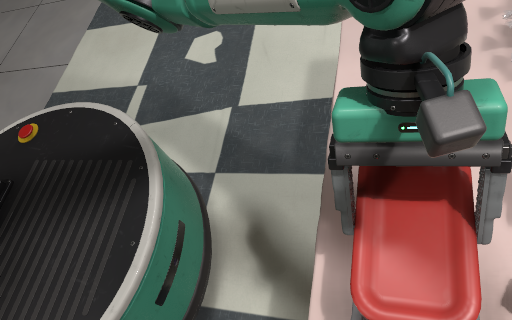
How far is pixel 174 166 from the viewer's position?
0.777 meters

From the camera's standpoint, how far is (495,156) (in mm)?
264

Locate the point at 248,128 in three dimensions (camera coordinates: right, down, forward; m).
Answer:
(-0.019, -0.079, 0.988)

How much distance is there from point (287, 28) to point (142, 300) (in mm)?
847

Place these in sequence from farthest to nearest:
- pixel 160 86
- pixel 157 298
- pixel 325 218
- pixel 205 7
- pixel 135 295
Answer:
pixel 160 86 → pixel 157 298 → pixel 135 295 → pixel 325 218 → pixel 205 7

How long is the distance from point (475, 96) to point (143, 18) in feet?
1.272

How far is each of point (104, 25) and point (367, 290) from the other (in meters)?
1.455

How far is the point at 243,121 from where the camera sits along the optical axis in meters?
1.007

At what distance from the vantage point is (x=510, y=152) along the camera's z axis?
0.270 meters

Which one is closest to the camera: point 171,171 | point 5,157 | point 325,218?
point 325,218

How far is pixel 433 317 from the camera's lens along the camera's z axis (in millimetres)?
299

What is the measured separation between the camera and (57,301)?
0.579 m

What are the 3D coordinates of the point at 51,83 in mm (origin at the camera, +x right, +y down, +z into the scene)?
(-727, -272, 1399)

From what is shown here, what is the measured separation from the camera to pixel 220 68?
1139 millimetres

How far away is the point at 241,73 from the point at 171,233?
0.591 m

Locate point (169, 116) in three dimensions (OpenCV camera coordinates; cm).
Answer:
(-24.3, -12.2, 110.5)

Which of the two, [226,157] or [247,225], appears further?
[226,157]

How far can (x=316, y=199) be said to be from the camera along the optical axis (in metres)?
0.831

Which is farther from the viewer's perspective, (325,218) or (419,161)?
(325,218)

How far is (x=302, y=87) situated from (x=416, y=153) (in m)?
0.743

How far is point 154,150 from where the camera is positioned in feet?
2.244

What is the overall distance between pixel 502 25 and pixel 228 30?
0.834 meters

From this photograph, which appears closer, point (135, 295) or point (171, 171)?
point (135, 295)
